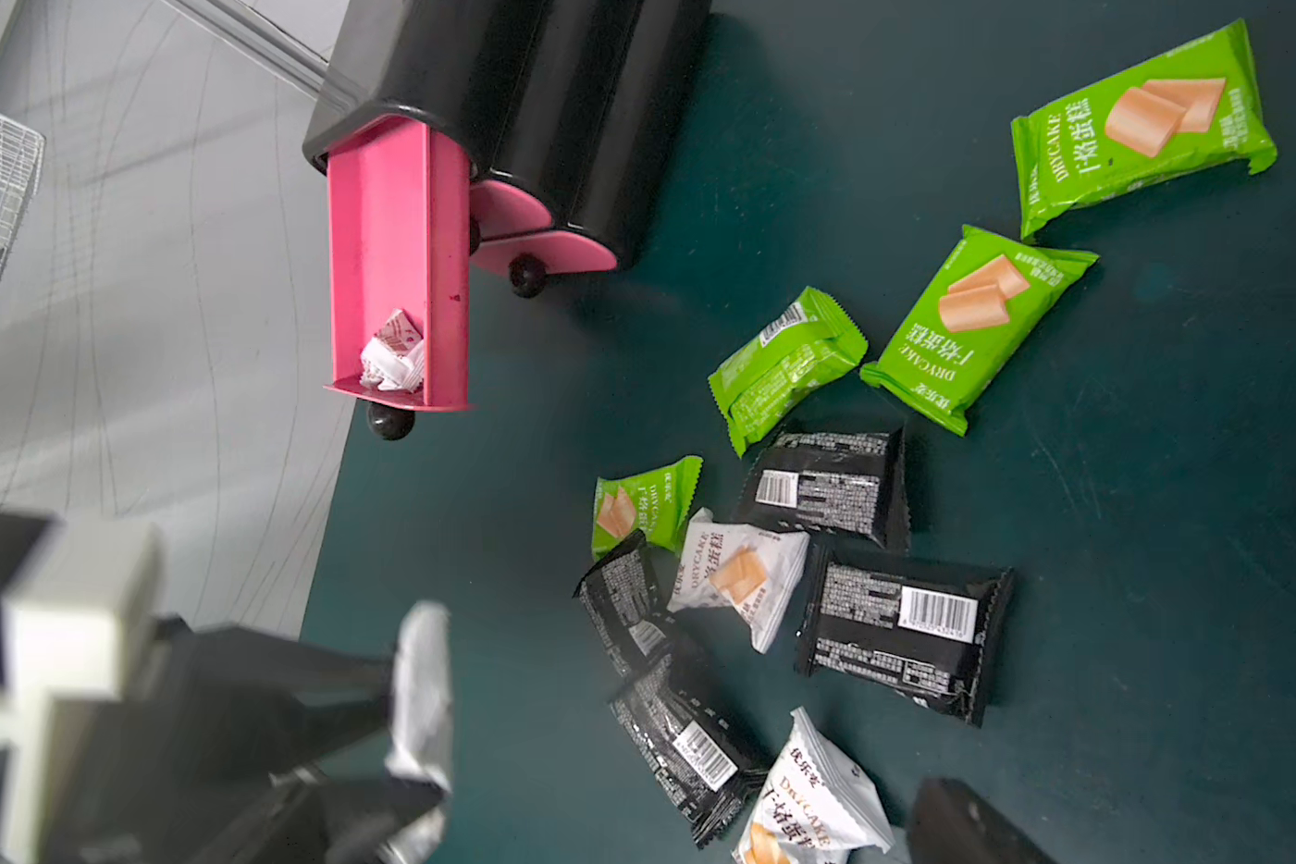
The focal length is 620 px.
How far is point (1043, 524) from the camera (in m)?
0.237
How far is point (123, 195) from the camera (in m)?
0.692
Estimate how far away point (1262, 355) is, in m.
0.206
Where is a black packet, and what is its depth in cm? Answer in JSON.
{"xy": [670, 706], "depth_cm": 29.9}
